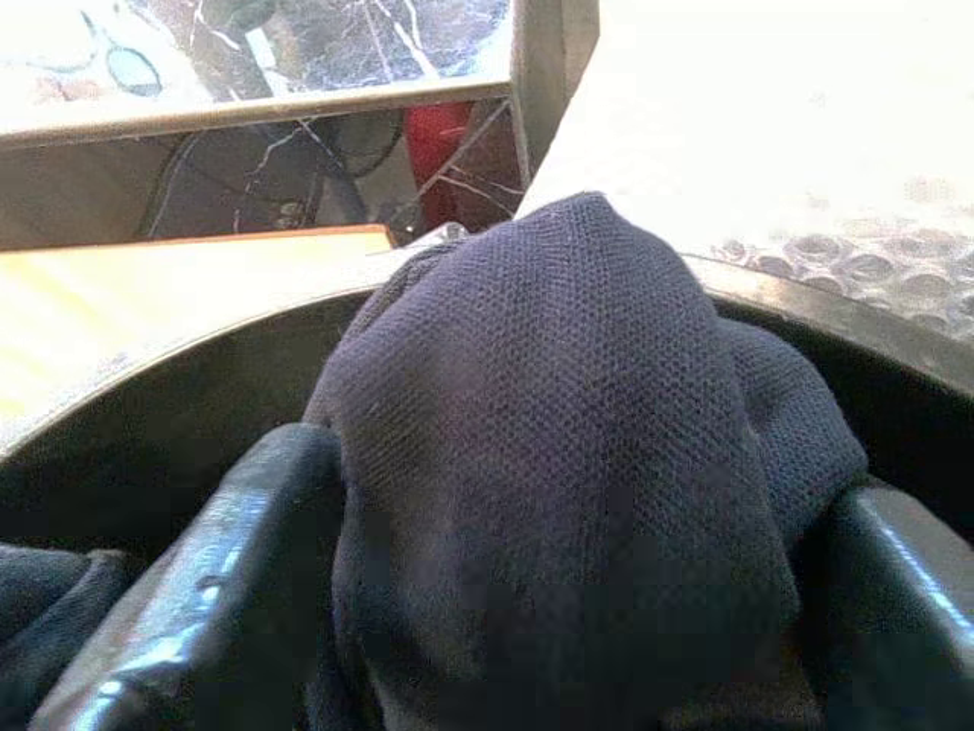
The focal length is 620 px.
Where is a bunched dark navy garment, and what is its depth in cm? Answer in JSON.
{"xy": [565, 456], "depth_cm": 7.0}
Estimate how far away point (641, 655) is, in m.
0.07
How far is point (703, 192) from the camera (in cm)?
12.5
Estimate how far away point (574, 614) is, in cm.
7.2
